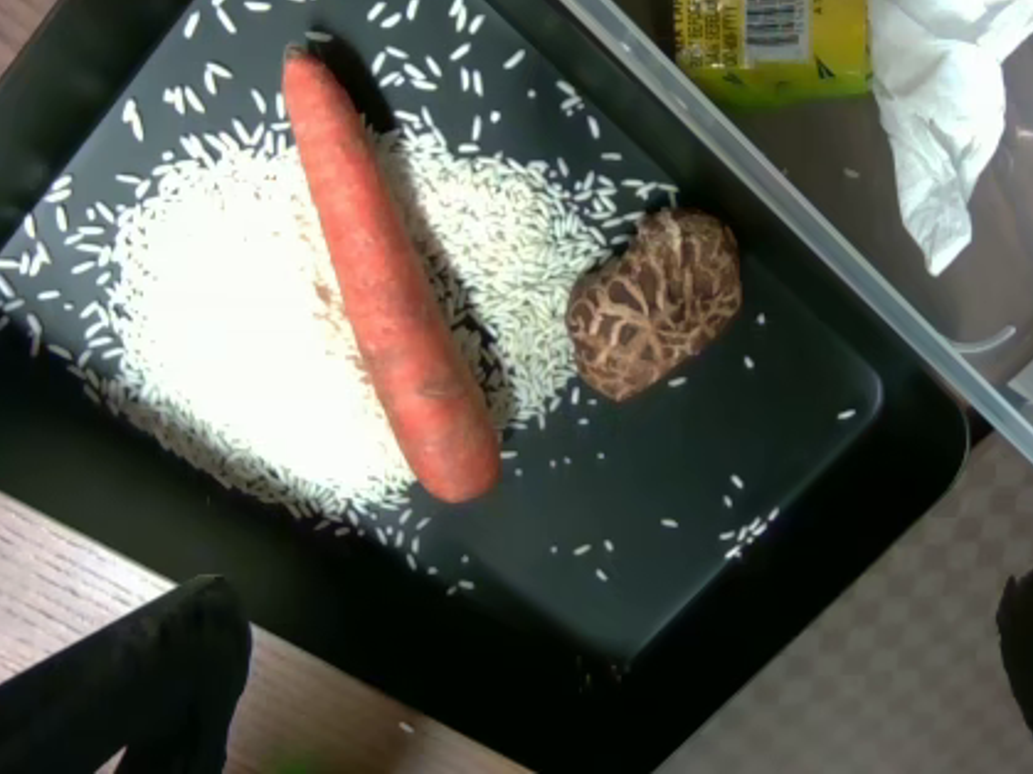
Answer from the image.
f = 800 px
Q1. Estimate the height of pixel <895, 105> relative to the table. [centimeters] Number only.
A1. 1.7

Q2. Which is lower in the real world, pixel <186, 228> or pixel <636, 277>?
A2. pixel <186, 228>

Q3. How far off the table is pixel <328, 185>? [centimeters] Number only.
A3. 2.4

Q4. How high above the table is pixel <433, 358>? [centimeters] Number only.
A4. 2.8

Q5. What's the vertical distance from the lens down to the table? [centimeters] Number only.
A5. 24.6

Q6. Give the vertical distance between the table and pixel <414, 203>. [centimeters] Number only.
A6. 0.0

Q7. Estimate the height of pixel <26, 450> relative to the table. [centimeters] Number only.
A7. 2.8

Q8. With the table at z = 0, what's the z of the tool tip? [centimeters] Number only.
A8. 16.9

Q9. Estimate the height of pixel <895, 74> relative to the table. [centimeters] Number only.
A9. 1.8

